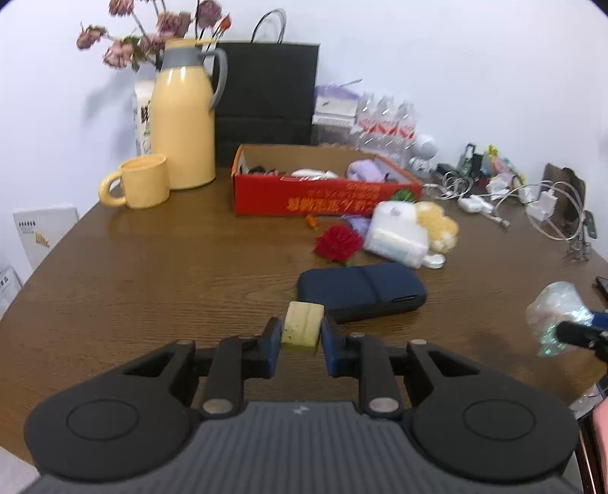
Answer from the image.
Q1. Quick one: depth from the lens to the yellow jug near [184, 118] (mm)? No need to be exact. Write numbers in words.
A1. four hundred fifty-five millimetres

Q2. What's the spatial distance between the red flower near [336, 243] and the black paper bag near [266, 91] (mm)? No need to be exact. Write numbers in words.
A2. four hundred fifty-four millimetres

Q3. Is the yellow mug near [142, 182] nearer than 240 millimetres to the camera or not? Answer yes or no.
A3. no

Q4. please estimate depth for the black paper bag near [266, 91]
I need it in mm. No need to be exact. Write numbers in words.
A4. five hundred ninety millimetres

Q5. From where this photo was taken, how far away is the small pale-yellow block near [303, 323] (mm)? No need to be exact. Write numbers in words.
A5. one hundred forty-one millimetres

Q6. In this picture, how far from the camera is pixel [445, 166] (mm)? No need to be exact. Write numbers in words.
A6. seven hundred ninety-two millimetres

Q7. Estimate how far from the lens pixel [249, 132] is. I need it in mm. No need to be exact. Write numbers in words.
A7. six hundred thirty-eight millimetres

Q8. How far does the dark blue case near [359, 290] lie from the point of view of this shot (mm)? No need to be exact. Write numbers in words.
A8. two hundred eighty millimetres

